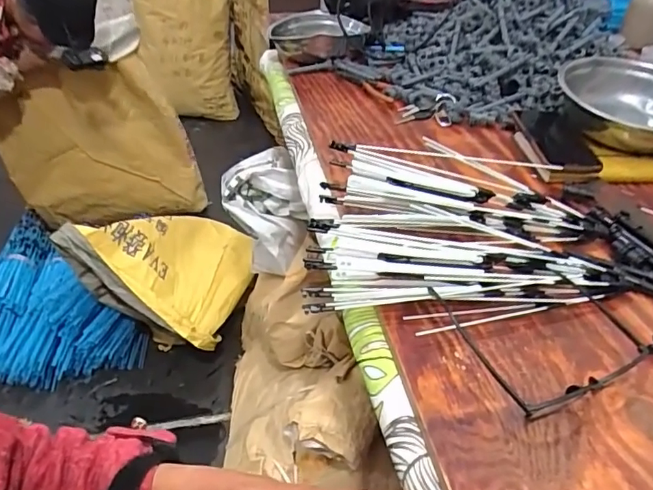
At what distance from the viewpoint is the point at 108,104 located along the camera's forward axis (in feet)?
5.636

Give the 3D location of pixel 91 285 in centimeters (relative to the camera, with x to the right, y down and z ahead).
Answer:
(-58.7, 10.1, 128.5)

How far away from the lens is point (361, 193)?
1.962ft

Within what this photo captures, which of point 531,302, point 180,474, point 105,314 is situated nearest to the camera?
point 180,474

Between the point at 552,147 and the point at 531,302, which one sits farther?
the point at 552,147

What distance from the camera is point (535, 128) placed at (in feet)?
2.886

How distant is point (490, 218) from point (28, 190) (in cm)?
172.5

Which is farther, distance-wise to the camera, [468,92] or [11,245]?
[11,245]

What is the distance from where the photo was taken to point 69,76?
5.432 feet

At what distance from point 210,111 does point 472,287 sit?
2.567 m

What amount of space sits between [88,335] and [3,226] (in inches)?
33.62

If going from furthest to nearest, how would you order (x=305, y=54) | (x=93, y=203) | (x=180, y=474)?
1. (x=93, y=203)
2. (x=305, y=54)
3. (x=180, y=474)

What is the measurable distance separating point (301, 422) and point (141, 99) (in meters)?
1.421

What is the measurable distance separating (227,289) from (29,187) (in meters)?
0.926

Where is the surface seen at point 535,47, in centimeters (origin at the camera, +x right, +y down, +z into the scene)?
(38.1, -36.0, 95.2)

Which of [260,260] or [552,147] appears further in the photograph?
[260,260]

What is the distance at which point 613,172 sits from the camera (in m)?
0.736

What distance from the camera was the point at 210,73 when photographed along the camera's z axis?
2774 millimetres

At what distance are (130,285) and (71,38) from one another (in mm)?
719

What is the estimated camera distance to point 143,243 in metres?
1.317

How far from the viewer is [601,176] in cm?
72.1

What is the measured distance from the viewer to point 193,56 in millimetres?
2644

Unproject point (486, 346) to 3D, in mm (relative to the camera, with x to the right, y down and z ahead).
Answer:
(147, 93, 482)
